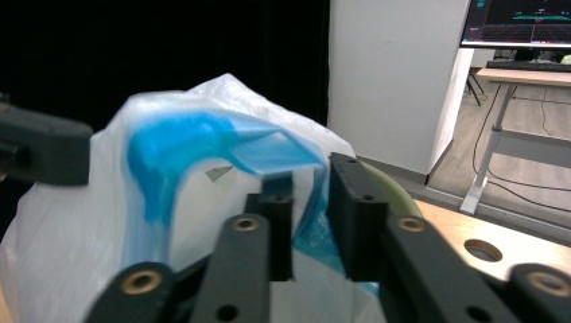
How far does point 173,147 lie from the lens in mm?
98

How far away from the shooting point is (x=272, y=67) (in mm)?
1611

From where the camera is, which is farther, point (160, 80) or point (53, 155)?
point (160, 80)

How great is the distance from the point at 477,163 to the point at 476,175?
0.208 m

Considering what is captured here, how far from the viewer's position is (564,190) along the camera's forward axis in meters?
1.763

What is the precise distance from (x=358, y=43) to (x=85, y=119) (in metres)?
1.464

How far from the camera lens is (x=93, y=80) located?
102.8cm

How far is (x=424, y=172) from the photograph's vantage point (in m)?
1.822

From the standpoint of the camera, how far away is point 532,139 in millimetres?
1521

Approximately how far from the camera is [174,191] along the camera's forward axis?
0.093 meters

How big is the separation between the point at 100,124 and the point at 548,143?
82.06 inches

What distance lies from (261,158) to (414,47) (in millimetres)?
1770

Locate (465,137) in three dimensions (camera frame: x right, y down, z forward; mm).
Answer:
(1550, -199, 2501)

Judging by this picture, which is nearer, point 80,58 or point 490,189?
point 80,58

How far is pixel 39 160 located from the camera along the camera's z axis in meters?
0.106

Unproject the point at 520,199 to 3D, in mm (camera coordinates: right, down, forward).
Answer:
(1357, 224, 1672)

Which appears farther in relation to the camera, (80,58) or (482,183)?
(482,183)

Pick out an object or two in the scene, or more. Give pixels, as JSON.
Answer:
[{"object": "blue band", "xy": [202, 137]}]
